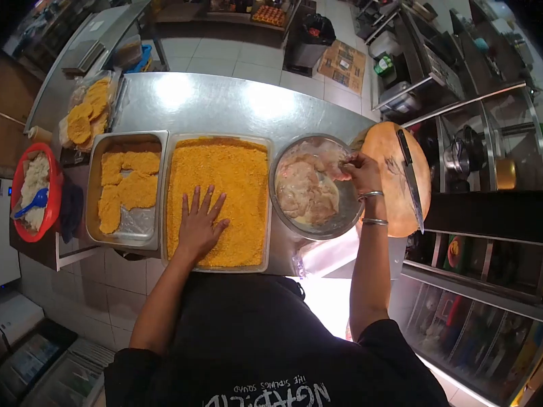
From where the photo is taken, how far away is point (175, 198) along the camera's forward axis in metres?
0.514

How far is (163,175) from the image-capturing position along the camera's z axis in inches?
18.92

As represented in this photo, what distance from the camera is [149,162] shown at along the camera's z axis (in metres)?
0.521

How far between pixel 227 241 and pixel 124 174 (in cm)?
38.8

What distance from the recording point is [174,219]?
1.704 feet

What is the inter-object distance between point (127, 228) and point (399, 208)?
0.880 meters

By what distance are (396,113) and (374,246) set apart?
7.728ft

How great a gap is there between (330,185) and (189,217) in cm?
43.1

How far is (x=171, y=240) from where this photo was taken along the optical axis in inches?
20.33

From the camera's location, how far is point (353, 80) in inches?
76.36

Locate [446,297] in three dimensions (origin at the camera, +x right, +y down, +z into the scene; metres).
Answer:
(1.100, 0.557, 0.846)

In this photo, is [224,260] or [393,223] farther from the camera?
[393,223]

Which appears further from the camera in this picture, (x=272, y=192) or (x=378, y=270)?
(x=272, y=192)

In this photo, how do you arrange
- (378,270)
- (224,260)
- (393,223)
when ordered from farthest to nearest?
(393,223) → (224,260) → (378,270)

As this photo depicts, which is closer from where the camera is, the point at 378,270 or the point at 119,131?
the point at 378,270

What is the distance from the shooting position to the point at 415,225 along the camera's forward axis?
639 millimetres

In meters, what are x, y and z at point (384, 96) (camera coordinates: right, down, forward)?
(1.246, -1.228, 1.849)

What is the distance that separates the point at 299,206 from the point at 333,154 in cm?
17.9

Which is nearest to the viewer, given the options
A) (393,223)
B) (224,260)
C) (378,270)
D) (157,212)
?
(378,270)

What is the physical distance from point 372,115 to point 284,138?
71.61 inches

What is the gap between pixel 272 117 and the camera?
0.616m

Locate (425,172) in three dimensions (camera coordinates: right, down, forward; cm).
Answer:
(60.8, -13.6, 65.4)

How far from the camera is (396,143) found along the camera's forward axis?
0.624 meters
